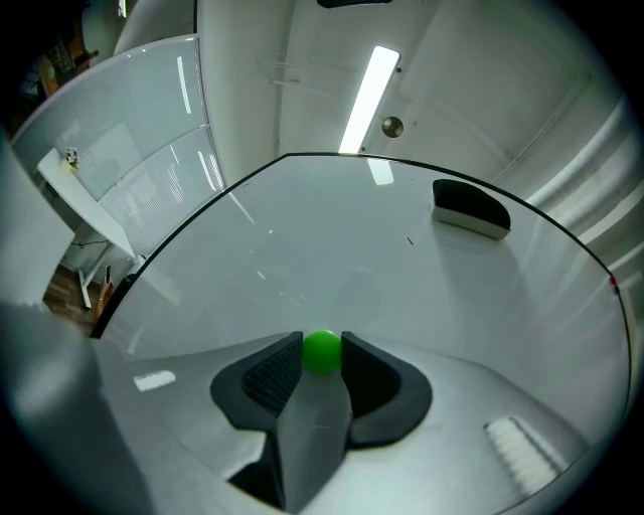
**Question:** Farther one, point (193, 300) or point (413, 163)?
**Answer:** point (413, 163)

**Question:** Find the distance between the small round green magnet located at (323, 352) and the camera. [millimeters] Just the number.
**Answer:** 98

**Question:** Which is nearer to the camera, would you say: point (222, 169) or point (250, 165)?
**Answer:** point (222, 169)

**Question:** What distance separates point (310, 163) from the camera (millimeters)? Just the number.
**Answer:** 357

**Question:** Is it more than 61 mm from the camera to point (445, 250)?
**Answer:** yes

